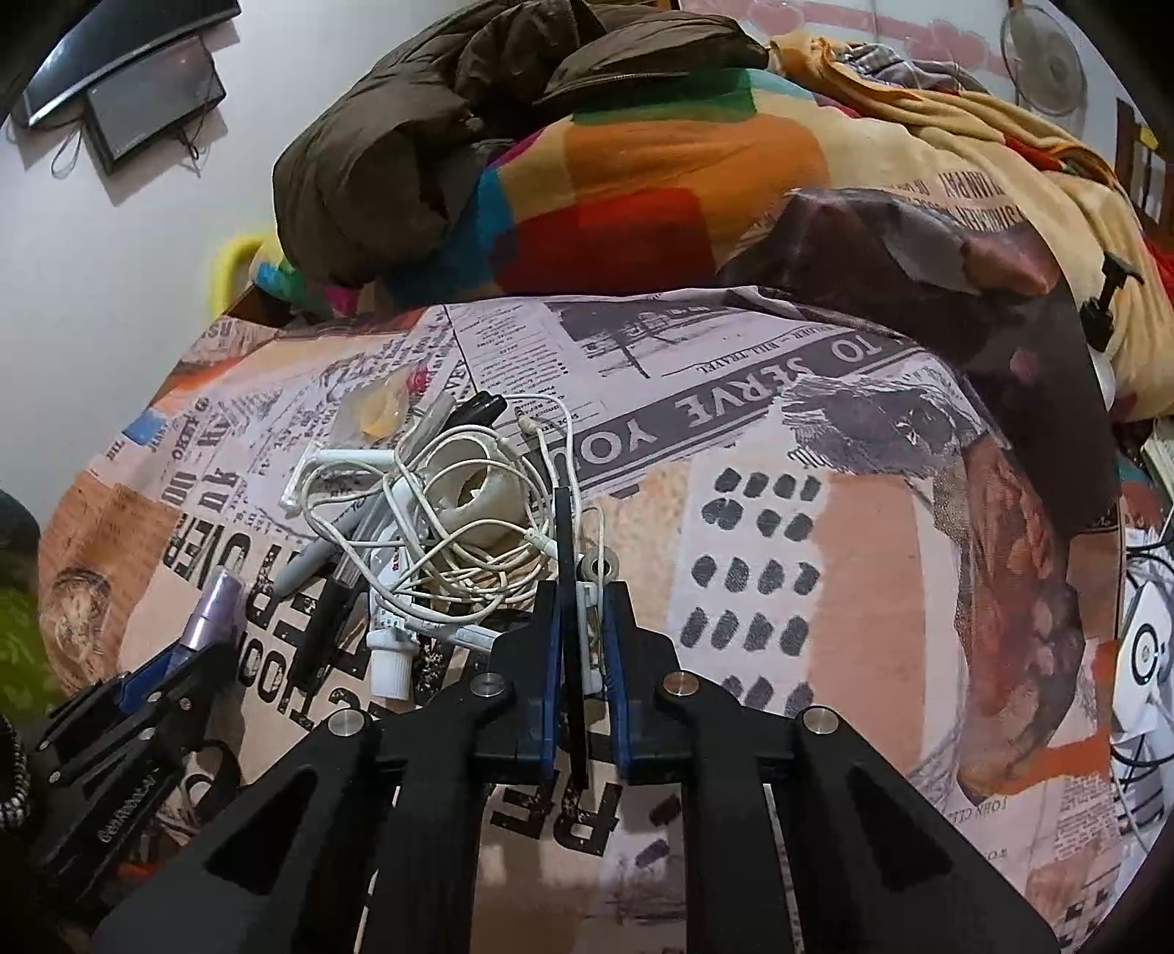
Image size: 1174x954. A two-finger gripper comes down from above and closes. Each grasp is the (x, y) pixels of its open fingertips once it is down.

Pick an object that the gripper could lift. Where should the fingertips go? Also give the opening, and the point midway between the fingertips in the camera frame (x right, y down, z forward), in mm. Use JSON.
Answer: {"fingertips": [[302, 611], [357, 651]], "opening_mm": 39, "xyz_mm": [-96, 57, 152]}

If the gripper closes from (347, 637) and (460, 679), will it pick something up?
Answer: Yes

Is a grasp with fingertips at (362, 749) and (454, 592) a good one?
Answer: Yes

